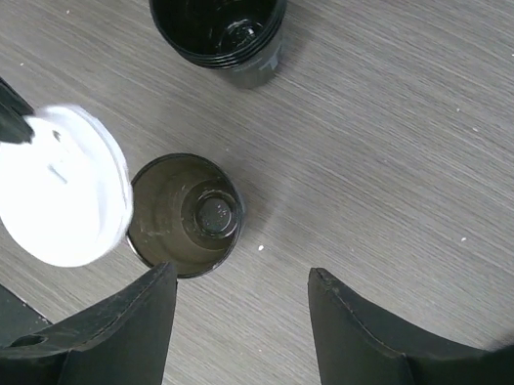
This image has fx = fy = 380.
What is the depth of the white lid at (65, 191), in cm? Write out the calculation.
Actual size ≈ 7.1 cm
Edges: (32, 142), (106, 252)
Size in pixels = √((106 - 32)² + (252 - 142)²) = 133 px
Depth = focal length × actual size / size in pixels = 380 × 7.1 / 133 = 20.3 cm
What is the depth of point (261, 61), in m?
0.278
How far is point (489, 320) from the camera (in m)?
0.319
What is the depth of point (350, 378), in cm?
9.1
